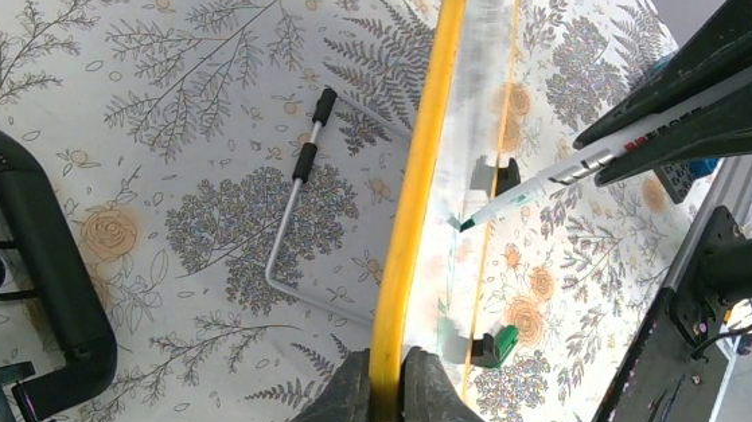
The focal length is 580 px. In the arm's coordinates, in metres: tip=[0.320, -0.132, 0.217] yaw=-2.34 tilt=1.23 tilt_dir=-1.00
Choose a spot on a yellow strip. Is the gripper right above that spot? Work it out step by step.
Yellow strip: pixel (386, 348)
Going straight down, the gripper lands at: (196, 417)
Offset right in the image ≈ -0.016 m (measured in the arm's xy plane; from this camera angle, the point appears right of the landing spot)
Offset up in the image ≈ -0.002 m
Image right, in the arm's axes = (cos(yaw), sin(yaw)) = (cos(-2.34), sin(-2.34)) = (-0.696, -0.718)
Image up, in the arm's axes = (-sin(yaw), cos(yaw)) = (0.718, -0.696)
Move = offset right × image right + offset up × image up = -0.016 × (-0.696, -0.718) + (-0.002) × (0.718, -0.696) = (0.010, 0.013) m
Goal = tip + move = (0.320, -0.132) + (0.010, 0.013) = (0.330, -0.119) m
Length of the move = √(0.010² + 0.013²) = 0.016 m
Lined up (within 0.02 m)? 0.016 < 0.02, so yes
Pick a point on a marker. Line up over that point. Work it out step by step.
Marker: pixel (624, 140)
Going straight down, the gripper lands at: (196, 417)
Offset right in the image ≈ 0.091 m
Offset up in the image ≈ 0.090 m
Image right, in the arm's axes = (cos(yaw), sin(yaw)) = (cos(-2.34), sin(-2.34)) = (-0.696, -0.718)
Image up, in the arm's axes = (-sin(yaw), cos(yaw)) = (0.718, -0.696)
Move = offset right × image right + offset up × image up = 0.091 × (-0.696, -0.718) + 0.090 × (0.718, -0.696) = (0.001, -0.128) m
Goal = tip + move = (0.320, -0.132) + (0.001, -0.128) = (0.321, -0.260) m
Length of the move = √(0.001² + (-0.128)²) = 0.128 m
Lined up before the move (within 0.02 m)? 0.128 ≥ 0.02, so no
